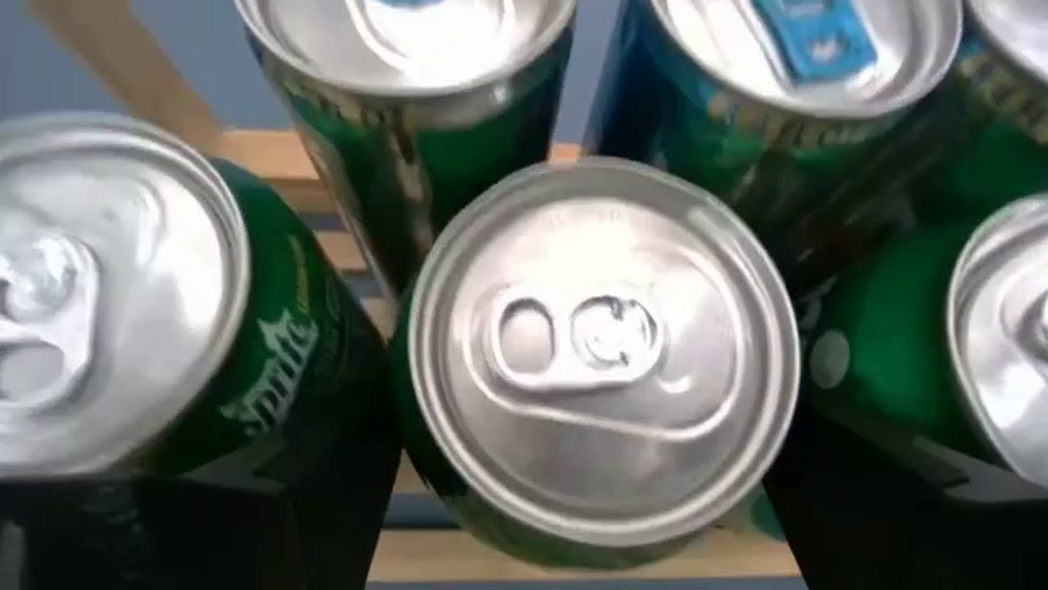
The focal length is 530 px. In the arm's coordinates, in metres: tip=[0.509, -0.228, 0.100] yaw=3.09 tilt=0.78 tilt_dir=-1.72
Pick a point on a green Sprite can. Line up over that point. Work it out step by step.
Green Sprite can: pixel (598, 353)
Where the gripper would land: (580, 389)
Gap right in the picture ≈ -0.006 m, ignoring height (the point only appears right of the landing spot because of the viewpoint)
Gap up in the picture ≈ -0.006 m, ignoring height (the point only appears above the landing spot because of the viewpoint)
Picture right, in the arm's axes = (cos(yaw), sin(yaw)) = (cos(3.09), sin(3.09)) = (-0.999, 0.052)
Picture up, in the arm's axes = (-sin(yaw), cos(yaw)) = (-0.052, -0.999)
Move = gap right * picture right + gap up * picture up = -0.006 * (-0.999, 0.052) + (-0.006) * (-0.052, -0.999) = (0.006, 0.006) m
Goal = tip + move = (0.509, -0.228) + (0.006, 0.006) = (0.515, -0.222) m
Distance to move = sqrt(0.006^2 + 0.006^2) = 0.008 m
Lined up before moving (within 0.02 m)? 0.008 < 0.02, so yes
